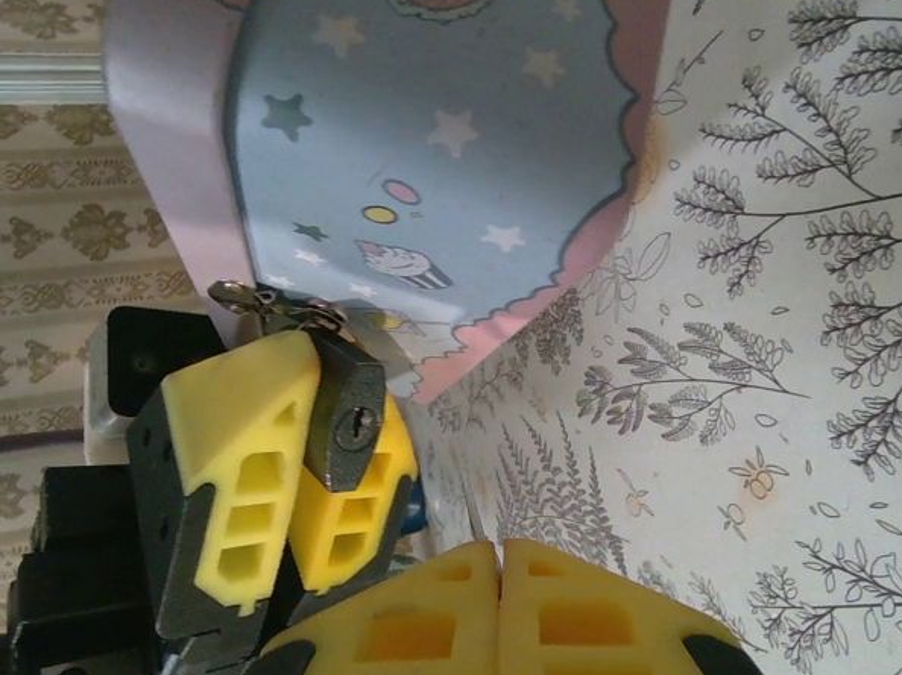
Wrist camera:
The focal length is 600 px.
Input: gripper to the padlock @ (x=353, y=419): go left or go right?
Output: left
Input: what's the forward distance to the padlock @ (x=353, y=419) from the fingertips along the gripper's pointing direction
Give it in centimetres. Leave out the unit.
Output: 5
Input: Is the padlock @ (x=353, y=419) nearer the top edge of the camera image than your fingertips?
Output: yes
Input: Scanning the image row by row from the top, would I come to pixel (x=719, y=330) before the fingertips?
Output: yes
